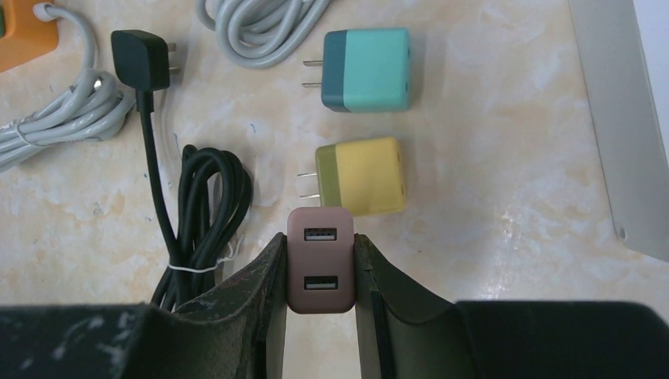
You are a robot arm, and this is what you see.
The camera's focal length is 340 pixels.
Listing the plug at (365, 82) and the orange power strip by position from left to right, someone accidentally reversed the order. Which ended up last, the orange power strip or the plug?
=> The orange power strip.
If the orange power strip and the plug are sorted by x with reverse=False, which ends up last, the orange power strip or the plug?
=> The plug.
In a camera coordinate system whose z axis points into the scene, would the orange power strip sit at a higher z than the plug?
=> Yes.
